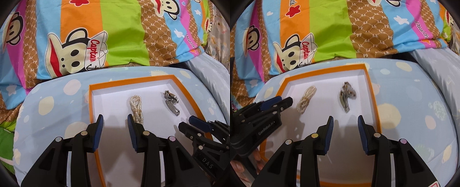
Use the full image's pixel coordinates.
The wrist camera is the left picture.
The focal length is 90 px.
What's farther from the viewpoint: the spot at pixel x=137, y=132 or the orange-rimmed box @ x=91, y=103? Probably the orange-rimmed box @ x=91, y=103.
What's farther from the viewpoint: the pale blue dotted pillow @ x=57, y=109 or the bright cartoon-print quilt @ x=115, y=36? Probably the bright cartoon-print quilt.
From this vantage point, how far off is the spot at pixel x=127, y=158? It's about 10.3 centimetres away.
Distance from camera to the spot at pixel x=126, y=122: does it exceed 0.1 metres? Yes
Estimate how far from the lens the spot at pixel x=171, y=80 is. That's 19.6 centimetres.
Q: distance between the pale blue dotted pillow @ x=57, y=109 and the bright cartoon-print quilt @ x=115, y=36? Best guess: 25.7 centimetres.
